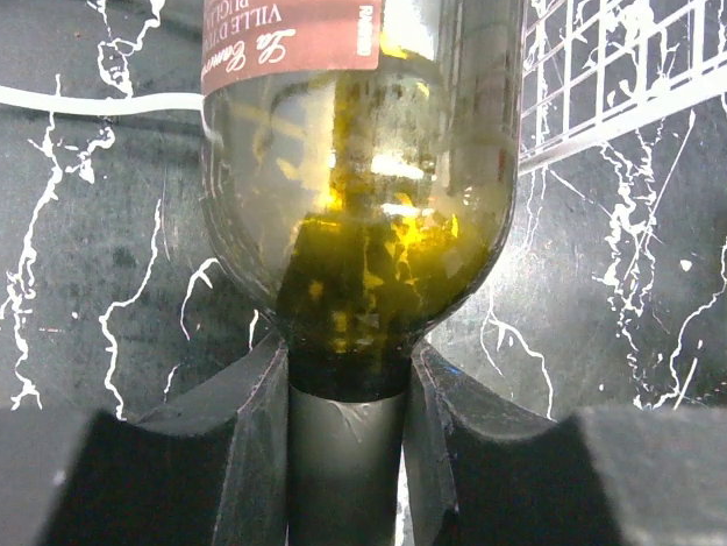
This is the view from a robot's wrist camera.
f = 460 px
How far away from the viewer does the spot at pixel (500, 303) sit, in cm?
The camera is separated from the spot at pixel (500, 303) by 17.2 centimeters.
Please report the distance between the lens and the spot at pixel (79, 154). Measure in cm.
The spot at pixel (79, 154) has a depth from the camera of 14.1 centimeters.
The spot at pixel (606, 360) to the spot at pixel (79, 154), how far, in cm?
The spot at pixel (606, 360) and the spot at pixel (79, 154) are 20.4 centimeters apart.
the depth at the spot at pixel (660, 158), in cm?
In this image, the depth of the spot at pixel (660, 158) is roughly 18.9 centimeters.
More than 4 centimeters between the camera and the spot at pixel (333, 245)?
yes
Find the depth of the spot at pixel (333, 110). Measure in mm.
The camera sees the spot at pixel (333, 110) at a depth of 78 millimeters.
